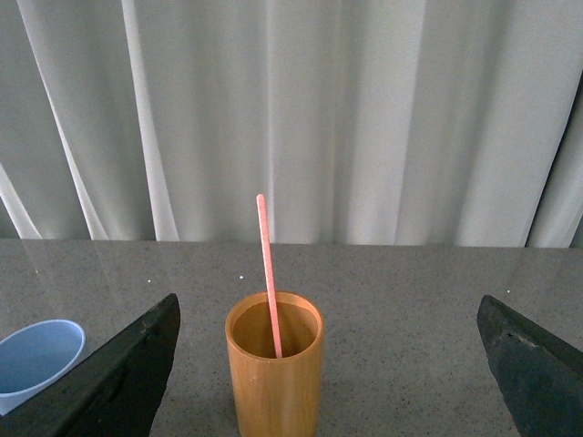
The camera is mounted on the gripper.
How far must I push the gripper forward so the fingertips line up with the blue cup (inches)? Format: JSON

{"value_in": 6.4}

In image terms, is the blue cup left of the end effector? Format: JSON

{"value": true}

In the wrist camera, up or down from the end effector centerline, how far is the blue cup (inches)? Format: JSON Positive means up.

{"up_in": -8.3}

